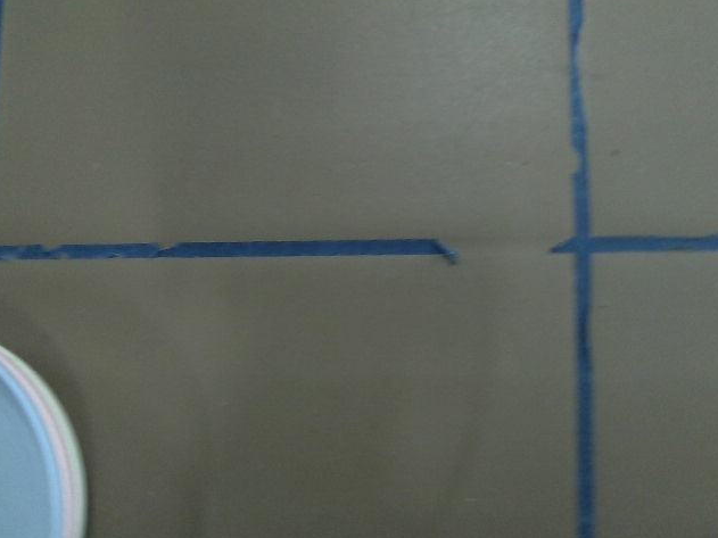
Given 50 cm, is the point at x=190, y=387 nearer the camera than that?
Yes.
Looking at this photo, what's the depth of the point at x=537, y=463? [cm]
Seen from the camera, the point at x=537, y=463 lies at a depth of 31.8 cm.
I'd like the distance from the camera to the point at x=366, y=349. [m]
In camera coordinates, the point at x=366, y=349 has a depth of 0.331 m.
